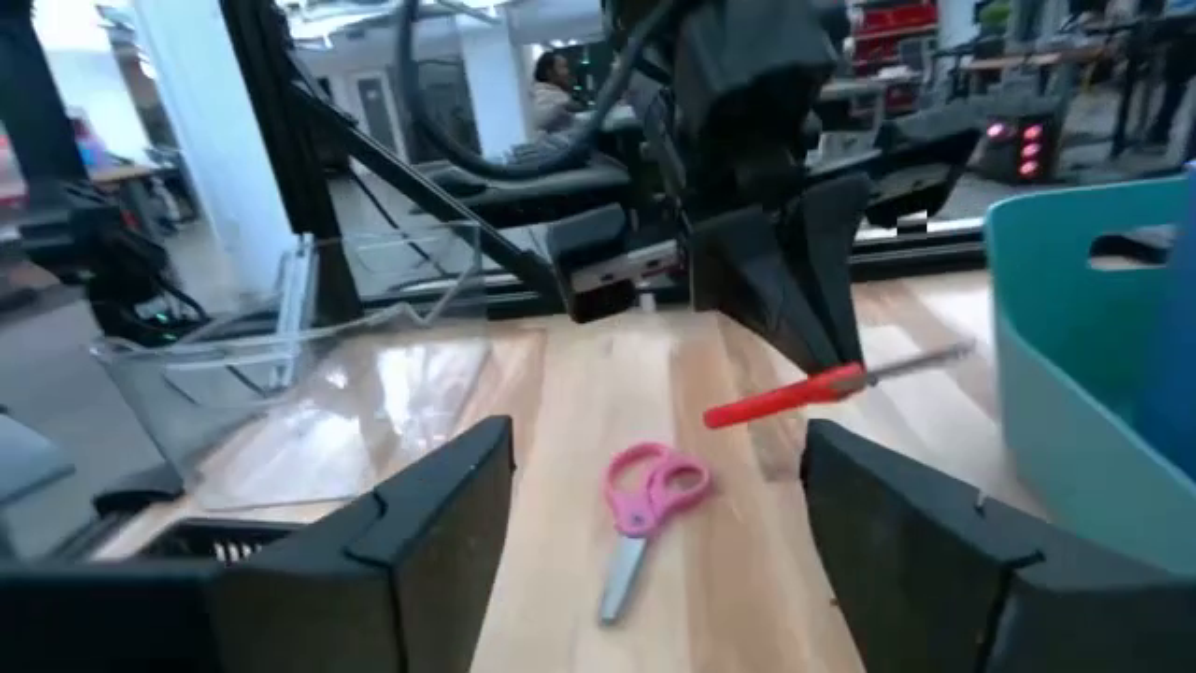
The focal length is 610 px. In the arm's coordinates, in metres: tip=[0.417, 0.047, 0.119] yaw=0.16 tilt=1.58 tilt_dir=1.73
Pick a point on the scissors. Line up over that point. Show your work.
Scissors: pixel (634, 511)
Spot straight below the gripper: below the image
Error right in the image ≈ -0.013 m
Error up in the image ≈ 0.154 m
Image right, in the arm's axes = (cos(yaw), sin(yaw)) = (cos(0.16), sin(0.16)) = (0.987, 0.159)
Image up, in the arm's axes = (-sin(yaw), cos(yaw)) = (-0.159, 0.987)
Move = error right · image right + error up · image up = -0.013 · (0.987, 0.159) + 0.154 · (-0.159, 0.987) = (-0.037, 0.150) m
Goal = tip + move = (0.417, 0.047) + (-0.037, 0.150) = (0.380, 0.197) m
Distance to move = √((-0.037)² + 0.150²) = 0.154 m
Already lined up (within 0.02 m)? 0.154 ≥ 0.02, so no
